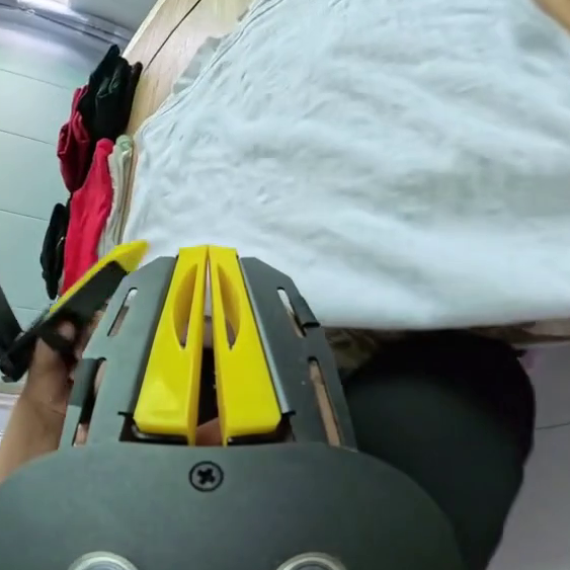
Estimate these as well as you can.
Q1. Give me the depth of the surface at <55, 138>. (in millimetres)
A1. 1580 mm

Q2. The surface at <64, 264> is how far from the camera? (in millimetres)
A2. 743 mm

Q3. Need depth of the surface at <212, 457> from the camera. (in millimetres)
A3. 50 mm

